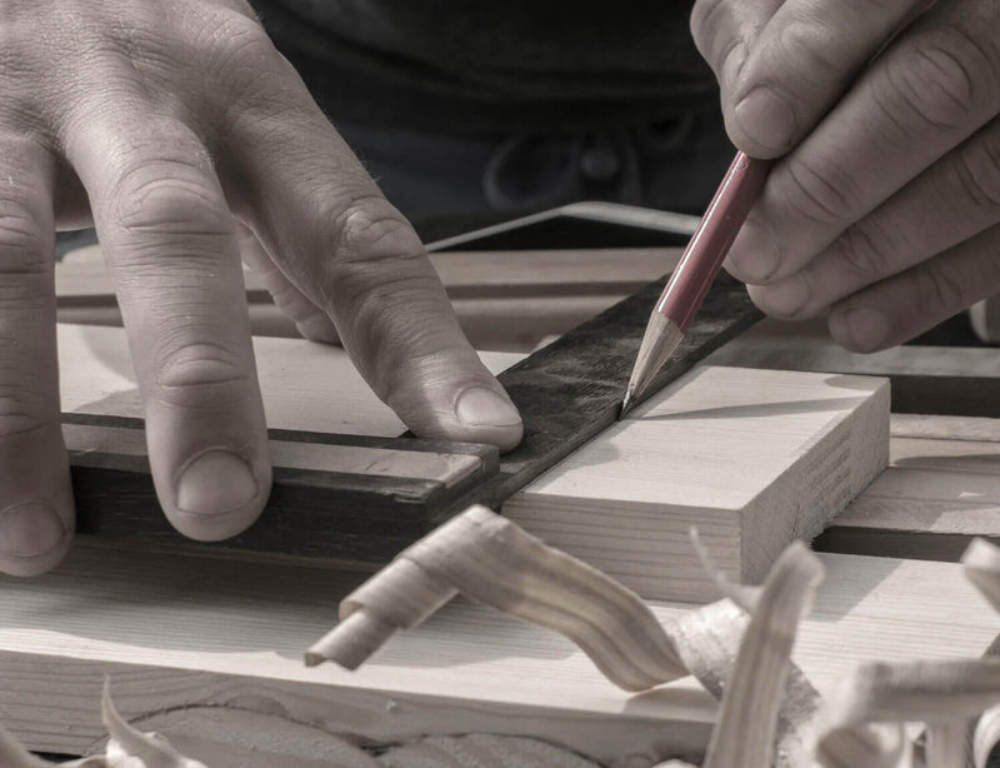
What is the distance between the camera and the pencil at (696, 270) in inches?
approx. 18.0 inches

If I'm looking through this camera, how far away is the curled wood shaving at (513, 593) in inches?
approx. 13.3 inches

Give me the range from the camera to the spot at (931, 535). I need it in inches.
approx. 16.0 inches

